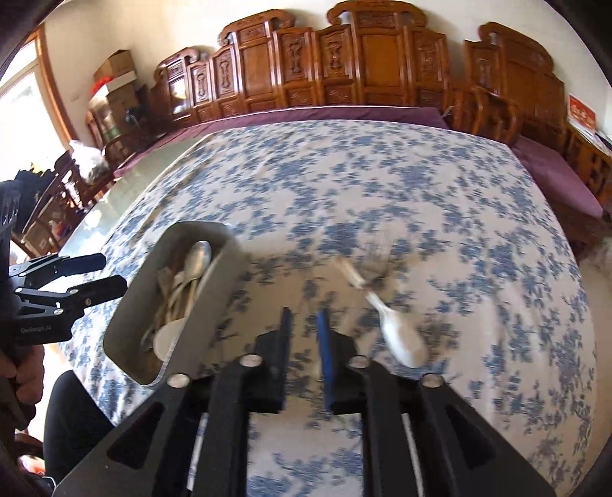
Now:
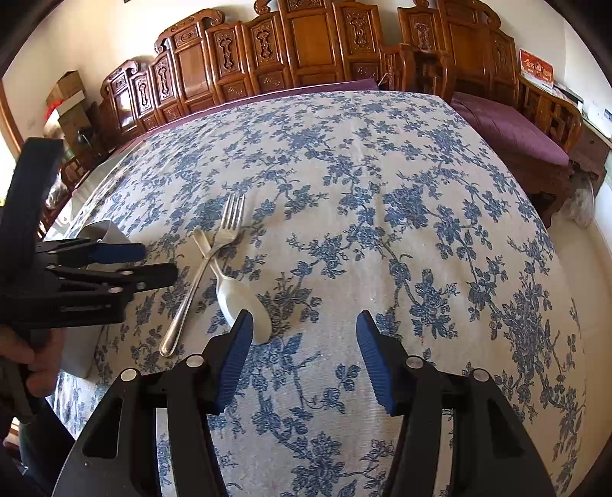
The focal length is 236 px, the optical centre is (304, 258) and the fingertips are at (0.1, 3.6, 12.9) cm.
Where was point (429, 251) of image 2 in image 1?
[519, 300]
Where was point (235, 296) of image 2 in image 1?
[405, 329]
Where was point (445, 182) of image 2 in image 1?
[525, 242]
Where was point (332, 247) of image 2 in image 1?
[461, 291]
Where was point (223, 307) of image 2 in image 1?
[390, 338]
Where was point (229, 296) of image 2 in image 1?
[400, 329]
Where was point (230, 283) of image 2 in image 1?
[398, 316]
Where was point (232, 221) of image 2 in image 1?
[375, 254]
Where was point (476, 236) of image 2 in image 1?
[544, 291]
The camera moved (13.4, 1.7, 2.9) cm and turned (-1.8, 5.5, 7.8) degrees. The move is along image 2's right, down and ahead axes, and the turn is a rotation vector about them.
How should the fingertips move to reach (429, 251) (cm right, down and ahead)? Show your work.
Match in image 1: (519, 300)
Lens distortion: too large to triangulate
Estimated depth ≈ 18.9 cm
Right of the camera ≈ 11.1 cm
Down from the camera ≈ -0.6 cm
From the fingertips = (right, down, depth) - fingertips = (11.1, -0.6, 18.9) - (0.1, 3.6, 12.9) = (11.0, -4.2, 6.0) cm
Would closing now pinch that exact spot? no
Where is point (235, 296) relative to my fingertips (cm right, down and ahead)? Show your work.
Match in image 1: (405, 329)
Lens distortion: too large to triangulate
Estimated depth ≈ 17.7 cm
Right of the camera ≈ -5.4 cm
Down from the camera ≈ 3.0 cm
From the fingertips = (right, down, depth) - fingertips = (-5.4, 3.0, 17.7) - (0.1, 3.6, 12.9) = (-5.5, -0.6, 4.8) cm
Would closing now pinch that exact spot? no
